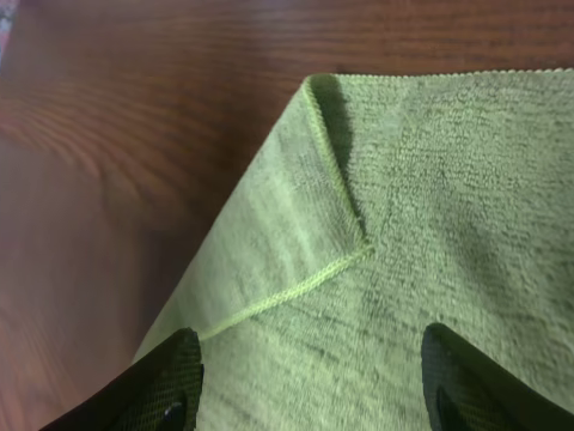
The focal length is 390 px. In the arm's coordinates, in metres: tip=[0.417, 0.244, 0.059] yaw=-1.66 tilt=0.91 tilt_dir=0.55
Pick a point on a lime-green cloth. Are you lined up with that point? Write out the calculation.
Lime-green cloth: at (465, 201)
Spot straight below the gripper: (410, 342)
Error right in the image ≈ 0.025 m
Error up in the image ≈ 0.050 m
Image right, in the arm's axes = (cos(yaw), sin(yaw)) = (cos(-1.66), sin(-1.66)) = (-0.089, -0.996)
Image up, in the arm's axes = (-sin(yaw), cos(yaw)) = (0.996, -0.089)
Move = error right × image right + error up × image up = 0.025 × (-0.089, -0.996) + 0.050 × (0.996, -0.089) = (0.048, -0.029) m
Target = tip + move = (0.417, 0.244) + (0.048, -0.029) = (0.465, 0.215) m
Length of the move = √(0.048² + (-0.029)²) = 0.056 m
Lined up (within 0.02 m)? 0.056 ≥ 0.02, so no
